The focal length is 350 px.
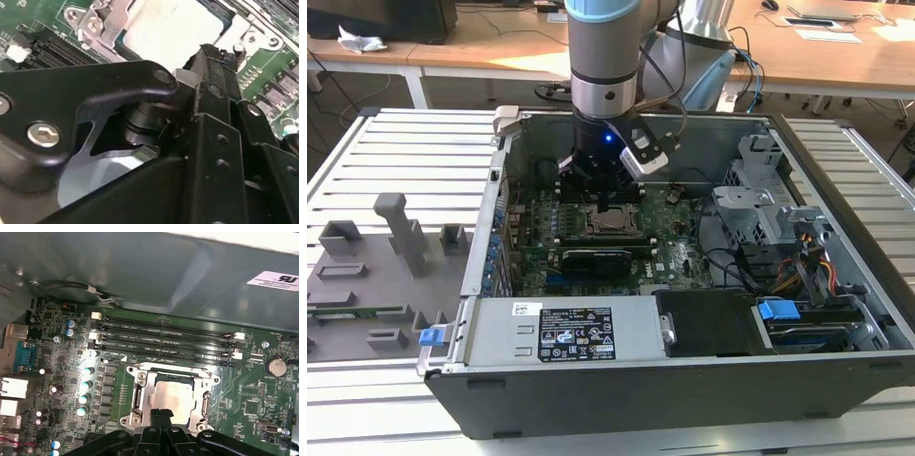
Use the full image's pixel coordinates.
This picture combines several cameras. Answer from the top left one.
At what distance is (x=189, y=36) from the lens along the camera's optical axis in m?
0.181

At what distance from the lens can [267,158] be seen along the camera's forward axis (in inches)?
3.68

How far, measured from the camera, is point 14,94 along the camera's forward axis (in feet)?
0.257

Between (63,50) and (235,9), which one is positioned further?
(63,50)

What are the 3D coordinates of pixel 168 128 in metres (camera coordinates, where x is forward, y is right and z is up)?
(0.114, 0.006, -0.005)

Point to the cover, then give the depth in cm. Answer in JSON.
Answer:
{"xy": [105, 8], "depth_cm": 18.2}

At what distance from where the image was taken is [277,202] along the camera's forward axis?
82 mm

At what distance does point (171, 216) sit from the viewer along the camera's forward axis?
71mm

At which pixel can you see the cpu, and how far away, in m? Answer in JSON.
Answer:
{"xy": [167, 26], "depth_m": 0.179}

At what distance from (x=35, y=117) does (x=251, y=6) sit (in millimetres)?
134

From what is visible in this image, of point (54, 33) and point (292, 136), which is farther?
point (54, 33)

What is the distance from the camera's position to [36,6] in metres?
0.193

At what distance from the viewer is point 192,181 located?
0.246 feet

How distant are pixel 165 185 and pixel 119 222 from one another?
0.016m

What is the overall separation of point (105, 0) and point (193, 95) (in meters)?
0.086

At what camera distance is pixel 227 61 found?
0.148 metres

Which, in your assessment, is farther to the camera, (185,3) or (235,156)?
(185,3)

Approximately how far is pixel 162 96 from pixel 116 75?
0.052 ft

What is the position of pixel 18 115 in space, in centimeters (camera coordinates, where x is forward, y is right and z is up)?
(7.4, -2.6, -0.1)
